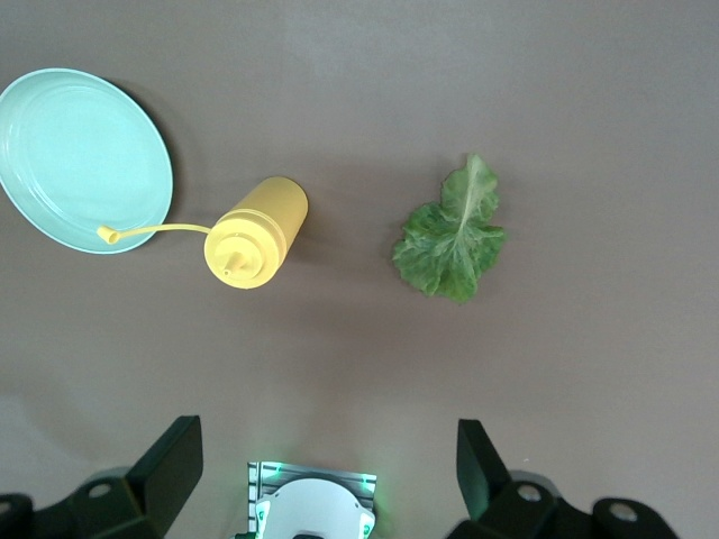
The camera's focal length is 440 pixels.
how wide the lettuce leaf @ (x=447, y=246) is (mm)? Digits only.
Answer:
104
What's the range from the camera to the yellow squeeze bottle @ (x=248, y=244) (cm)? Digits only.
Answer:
33.7
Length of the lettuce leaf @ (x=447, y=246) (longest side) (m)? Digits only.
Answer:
0.155
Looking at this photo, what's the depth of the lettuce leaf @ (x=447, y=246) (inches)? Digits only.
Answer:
19.4
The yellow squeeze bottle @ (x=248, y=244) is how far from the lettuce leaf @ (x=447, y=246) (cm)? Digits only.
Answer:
24.1
